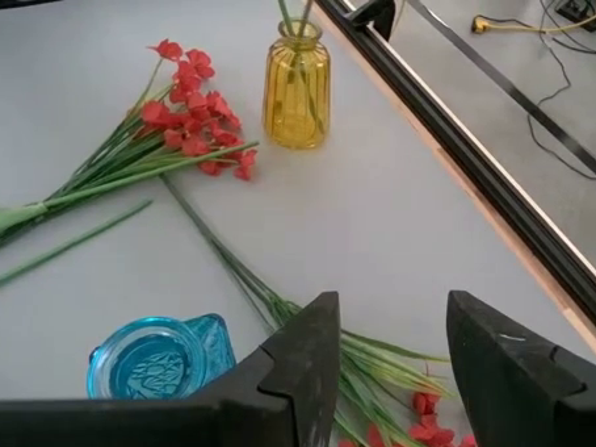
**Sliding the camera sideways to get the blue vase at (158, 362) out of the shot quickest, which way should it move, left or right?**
Right

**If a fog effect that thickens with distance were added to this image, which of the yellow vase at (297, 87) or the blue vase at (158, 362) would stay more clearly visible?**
The blue vase

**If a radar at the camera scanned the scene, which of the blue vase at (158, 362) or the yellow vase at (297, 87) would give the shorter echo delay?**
The blue vase

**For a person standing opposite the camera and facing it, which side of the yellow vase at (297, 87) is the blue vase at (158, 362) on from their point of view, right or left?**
Right

